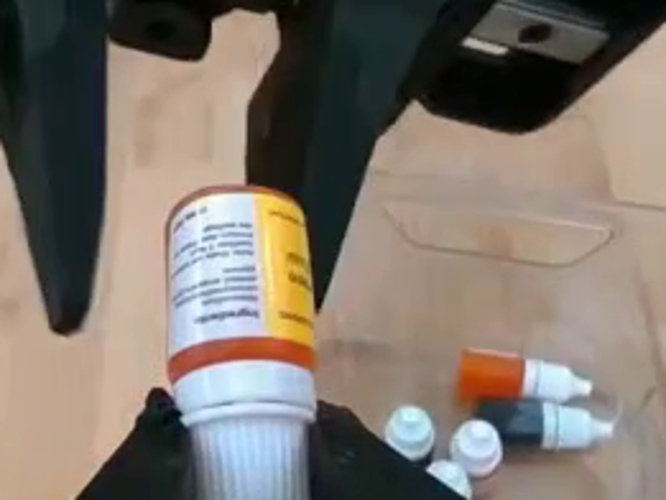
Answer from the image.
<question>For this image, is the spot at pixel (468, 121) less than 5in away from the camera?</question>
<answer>no</answer>
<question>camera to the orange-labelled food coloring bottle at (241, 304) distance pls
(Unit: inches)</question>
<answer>3.9</answer>
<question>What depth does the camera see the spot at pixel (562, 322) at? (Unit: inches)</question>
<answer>14.6</answer>
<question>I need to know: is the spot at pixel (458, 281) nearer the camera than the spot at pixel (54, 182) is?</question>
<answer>no</answer>
